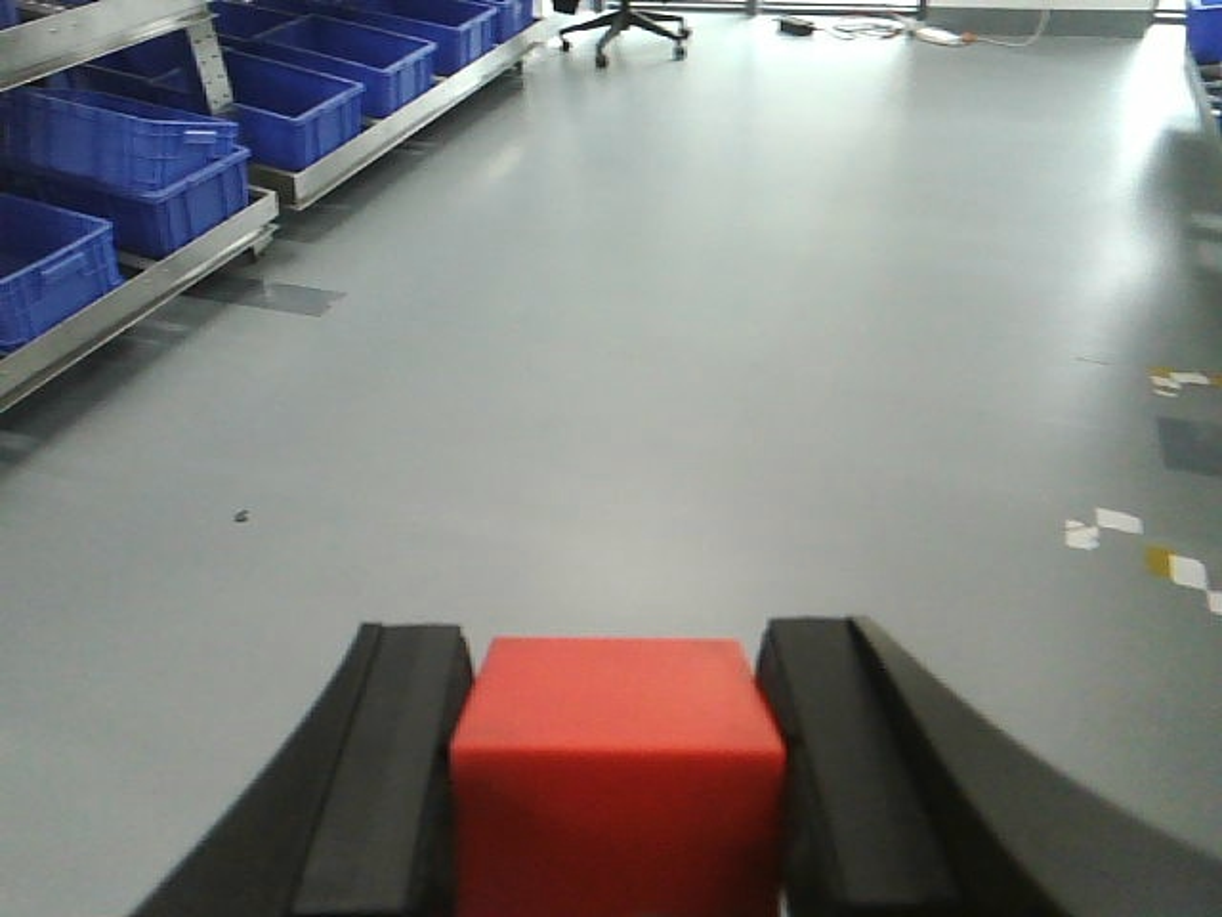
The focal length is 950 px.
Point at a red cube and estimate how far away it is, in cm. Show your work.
Location: (617, 793)
Opposite edges: (451, 776), (783, 776)
Size in pixels = 783 - 451 = 332 px
Physical size ≈ 3.4 cm
Depth = focal length * physical size / size in pixels = 950 * 3.4 / 332 = 9.7 cm
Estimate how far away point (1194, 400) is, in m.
2.078
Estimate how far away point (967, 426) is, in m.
2.000
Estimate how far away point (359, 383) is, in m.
2.014
